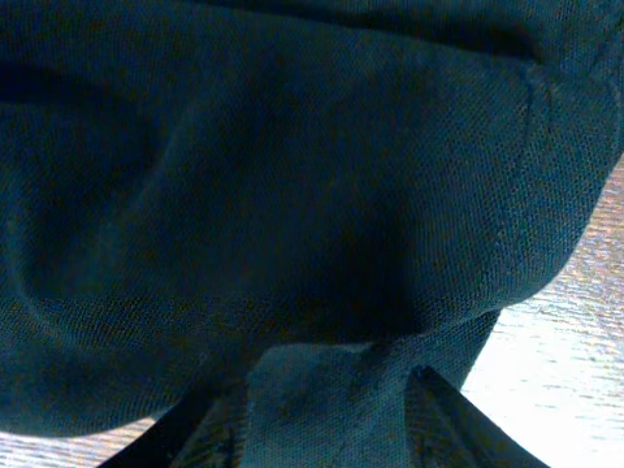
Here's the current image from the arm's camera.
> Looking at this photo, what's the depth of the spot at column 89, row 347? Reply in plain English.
Approximately 10.7 cm.
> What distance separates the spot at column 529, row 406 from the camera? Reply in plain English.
Close to 12.0 cm.
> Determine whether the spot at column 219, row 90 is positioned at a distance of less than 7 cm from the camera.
no
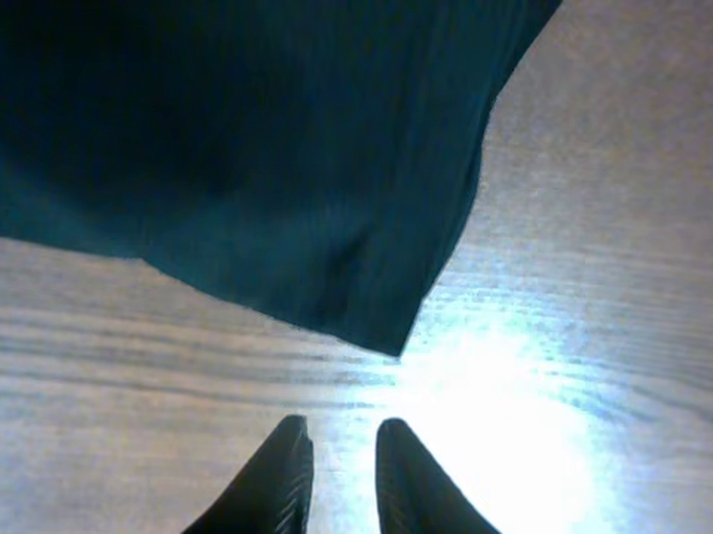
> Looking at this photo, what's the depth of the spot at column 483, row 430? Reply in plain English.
Approximately 19.7 cm.
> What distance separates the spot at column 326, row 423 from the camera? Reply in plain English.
Close to 18.9 cm.
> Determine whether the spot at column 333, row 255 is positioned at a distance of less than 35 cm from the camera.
yes
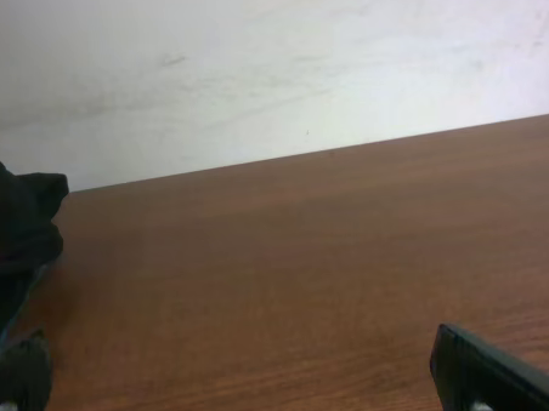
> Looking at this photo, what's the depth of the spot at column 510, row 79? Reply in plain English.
Approximately 63.6 cm.
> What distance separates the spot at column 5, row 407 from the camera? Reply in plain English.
Close to 7.6 cm.
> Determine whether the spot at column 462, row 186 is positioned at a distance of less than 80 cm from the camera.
yes
